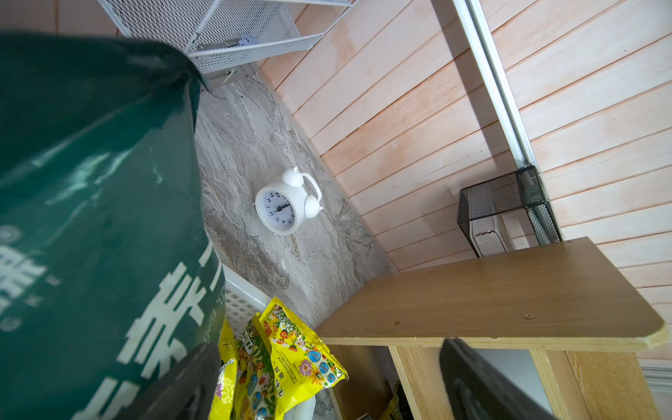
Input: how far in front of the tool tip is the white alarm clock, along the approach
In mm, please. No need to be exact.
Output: 291mm
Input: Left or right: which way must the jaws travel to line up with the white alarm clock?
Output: left
